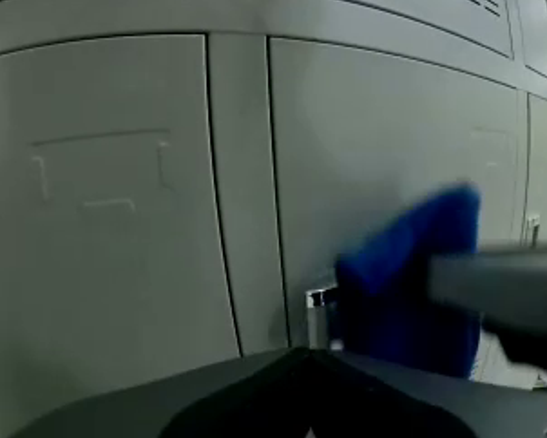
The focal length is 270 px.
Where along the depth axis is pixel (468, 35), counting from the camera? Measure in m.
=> Looks like 0.167 m.
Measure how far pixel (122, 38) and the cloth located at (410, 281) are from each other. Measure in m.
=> 0.188 m or so.
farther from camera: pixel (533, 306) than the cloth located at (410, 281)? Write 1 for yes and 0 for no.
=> 0
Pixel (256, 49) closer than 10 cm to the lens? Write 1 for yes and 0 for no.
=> 0
